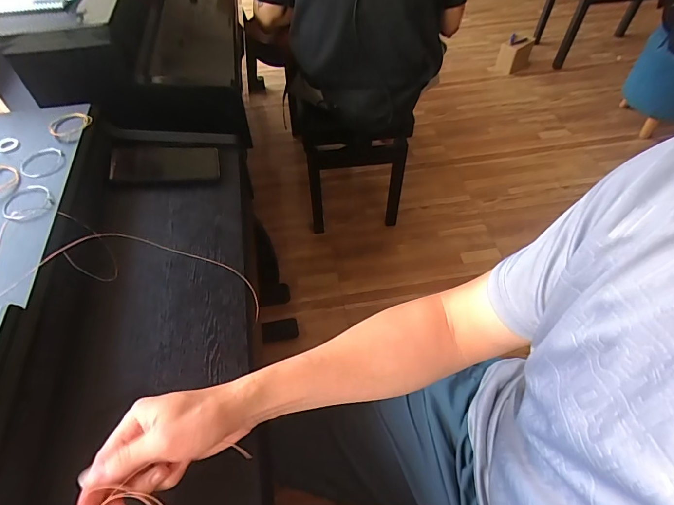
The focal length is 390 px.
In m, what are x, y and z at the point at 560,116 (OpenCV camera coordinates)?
(1.309, -0.801, 2.362)

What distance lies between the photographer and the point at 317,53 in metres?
1.051

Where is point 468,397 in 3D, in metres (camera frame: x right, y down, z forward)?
(0.178, 0.197, 0.535)

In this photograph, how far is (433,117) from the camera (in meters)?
2.250

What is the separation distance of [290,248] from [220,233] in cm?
98.5

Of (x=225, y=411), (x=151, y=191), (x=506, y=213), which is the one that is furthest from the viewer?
(x=506, y=213)

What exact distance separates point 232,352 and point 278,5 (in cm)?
101.7

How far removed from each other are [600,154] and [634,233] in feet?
7.567

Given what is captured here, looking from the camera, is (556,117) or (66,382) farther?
(556,117)

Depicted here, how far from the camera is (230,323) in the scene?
0.469m

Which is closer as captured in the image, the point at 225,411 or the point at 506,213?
the point at 225,411

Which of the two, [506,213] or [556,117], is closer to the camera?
[506,213]

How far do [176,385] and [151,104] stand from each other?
1.967 ft

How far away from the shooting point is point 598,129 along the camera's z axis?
2.336 m

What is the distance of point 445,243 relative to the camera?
1.612 m

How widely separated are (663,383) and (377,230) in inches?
56.78

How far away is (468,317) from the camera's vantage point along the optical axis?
0.390m

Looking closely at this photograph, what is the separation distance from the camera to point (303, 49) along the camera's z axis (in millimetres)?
1045

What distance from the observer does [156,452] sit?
0.944 ft

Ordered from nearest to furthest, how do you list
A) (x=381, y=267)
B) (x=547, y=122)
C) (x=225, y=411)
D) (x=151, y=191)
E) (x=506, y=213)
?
(x=225, y=411)
(x=151, y=191)
(x=381, y=267)
(x=506, y=213)
(x=547, y=122)

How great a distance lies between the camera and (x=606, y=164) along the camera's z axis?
2080mm

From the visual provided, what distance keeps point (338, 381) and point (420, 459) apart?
0.236 m

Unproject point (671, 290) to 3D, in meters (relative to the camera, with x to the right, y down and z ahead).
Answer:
(0.185, 0.021, 0.222)
